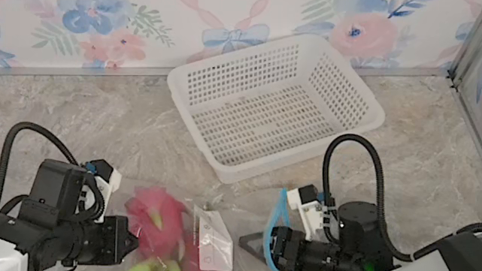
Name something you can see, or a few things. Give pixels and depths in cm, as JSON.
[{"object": "white plastic basket", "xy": [264, 109], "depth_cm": 115.6}]
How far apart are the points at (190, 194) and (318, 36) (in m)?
0.439
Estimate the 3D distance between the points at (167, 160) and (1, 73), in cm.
42.8
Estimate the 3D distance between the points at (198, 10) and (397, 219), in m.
0.550
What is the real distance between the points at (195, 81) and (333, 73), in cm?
27.7
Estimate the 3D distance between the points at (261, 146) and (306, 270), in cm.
30.2
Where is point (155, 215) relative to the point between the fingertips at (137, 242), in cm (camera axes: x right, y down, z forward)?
2.7, -3.9, 2.2
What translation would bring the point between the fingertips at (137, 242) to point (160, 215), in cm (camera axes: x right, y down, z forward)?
3.6, -3.7, 3.0
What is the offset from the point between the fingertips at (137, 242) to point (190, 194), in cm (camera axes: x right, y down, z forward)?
9.1, -5.4, 18.1
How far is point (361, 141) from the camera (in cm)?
79.9
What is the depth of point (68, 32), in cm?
118.3
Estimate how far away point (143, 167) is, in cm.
107.0
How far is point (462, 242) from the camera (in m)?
0.550
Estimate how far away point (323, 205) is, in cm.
88.6
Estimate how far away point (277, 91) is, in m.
1.182
